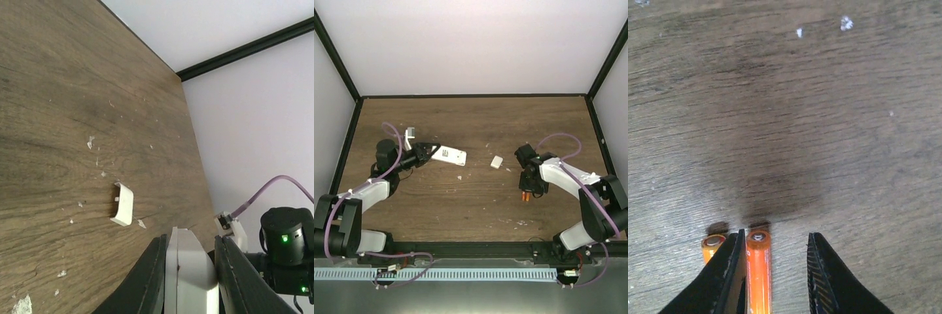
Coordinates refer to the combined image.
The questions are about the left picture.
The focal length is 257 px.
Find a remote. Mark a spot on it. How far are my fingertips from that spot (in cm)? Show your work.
Where the fingertips would meet: at (192, 252), depth ≈ 9.5 cm
Remote: at (189, 278), depth ≈ 6.3 cm
Ahead = object depth - fingertip depth = 6.3 - 9.5 = -3.2 cm
Right of the fingertips ≈ -0.1 cm
Down from the fingertips ≈ -0.5 cm
Total distance = sqrt(ahead^2 + right^2 + down^2) = sqrt((-3.2)^2 + (-0.1)^2 + (-0.5)^2) = 3.2 cm
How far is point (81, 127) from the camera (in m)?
0.333
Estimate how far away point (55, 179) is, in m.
0.271
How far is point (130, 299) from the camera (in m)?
0.054
